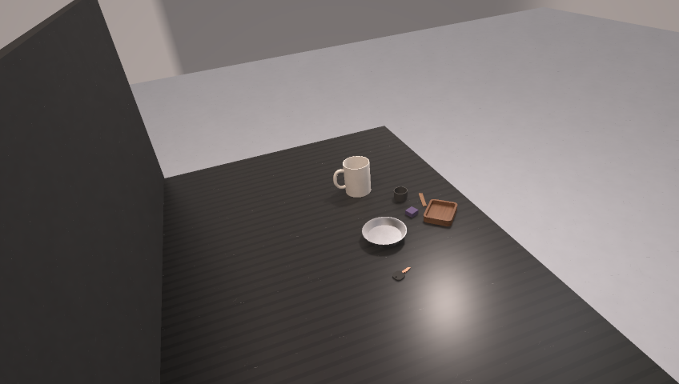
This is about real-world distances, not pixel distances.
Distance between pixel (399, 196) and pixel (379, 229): 0.139 m
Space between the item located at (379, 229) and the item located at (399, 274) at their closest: 0.071 m
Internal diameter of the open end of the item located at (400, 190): 0.035 m
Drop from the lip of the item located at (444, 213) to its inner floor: 0.012 m
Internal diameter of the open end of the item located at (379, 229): 0.106 m
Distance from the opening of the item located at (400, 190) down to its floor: 0.022 m
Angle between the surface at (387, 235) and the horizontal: 0 degrees
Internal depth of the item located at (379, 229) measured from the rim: 0.017 m
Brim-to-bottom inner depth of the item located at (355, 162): 0.087 m
